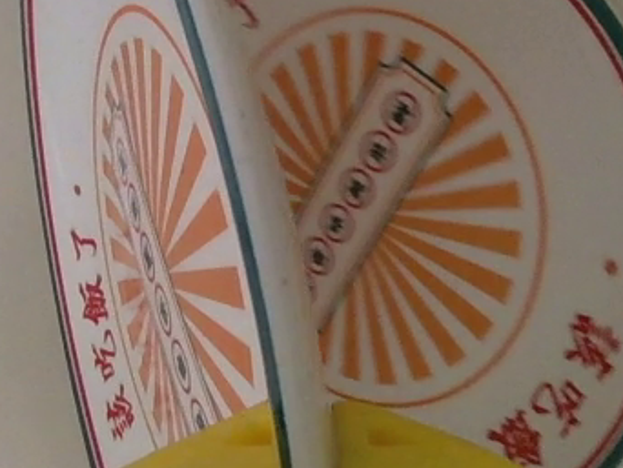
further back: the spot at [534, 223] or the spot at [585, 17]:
the spot at [534, 223]
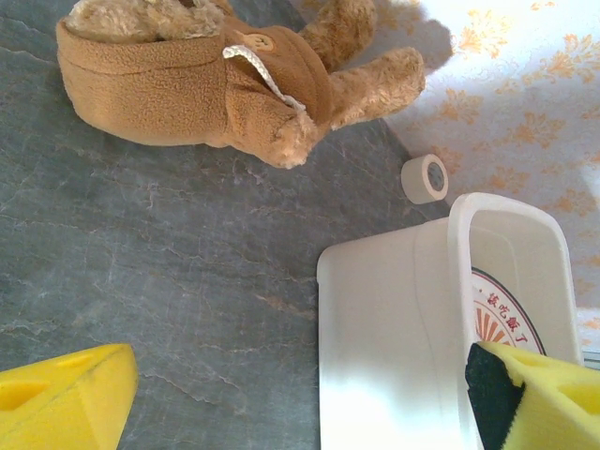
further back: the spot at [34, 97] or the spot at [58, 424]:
the spot at [34, 97]
